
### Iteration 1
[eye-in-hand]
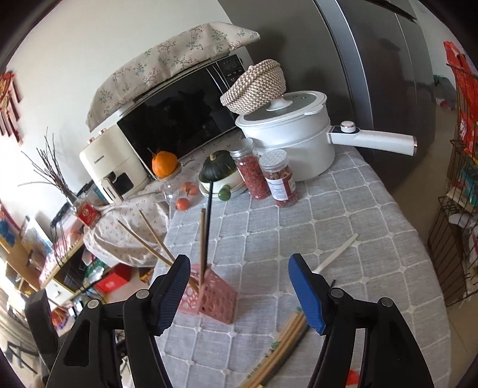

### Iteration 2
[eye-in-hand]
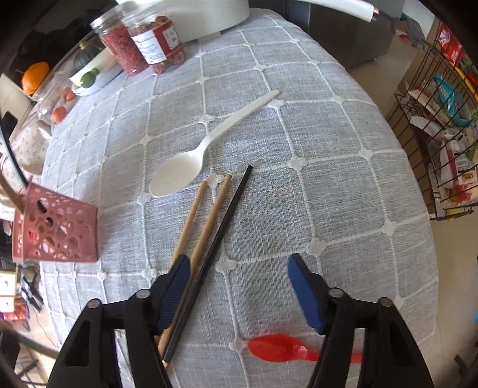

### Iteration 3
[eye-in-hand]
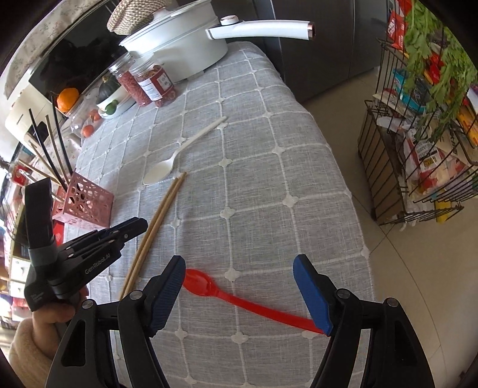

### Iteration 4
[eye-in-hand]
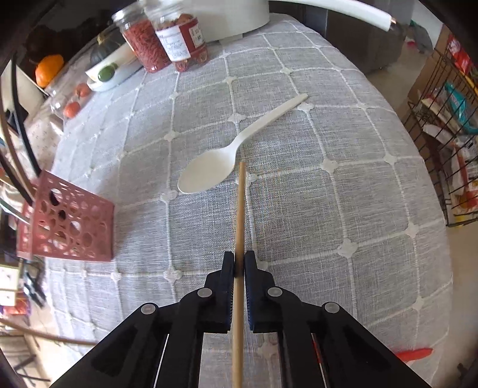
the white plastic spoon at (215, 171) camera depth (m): 0.15
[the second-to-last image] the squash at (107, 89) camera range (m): 0.31
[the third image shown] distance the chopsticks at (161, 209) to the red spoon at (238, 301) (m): 0.15
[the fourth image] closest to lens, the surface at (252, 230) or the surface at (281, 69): surface at (252, 230)
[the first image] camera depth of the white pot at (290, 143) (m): 0.35
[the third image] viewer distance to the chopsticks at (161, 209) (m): 0.23
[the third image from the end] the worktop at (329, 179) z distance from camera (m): 0.14
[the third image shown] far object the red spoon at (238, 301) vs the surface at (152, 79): surface at (152, 79)
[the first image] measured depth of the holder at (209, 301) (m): 0.24
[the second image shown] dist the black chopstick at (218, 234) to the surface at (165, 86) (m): 0.21
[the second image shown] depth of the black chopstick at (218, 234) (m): 0.14
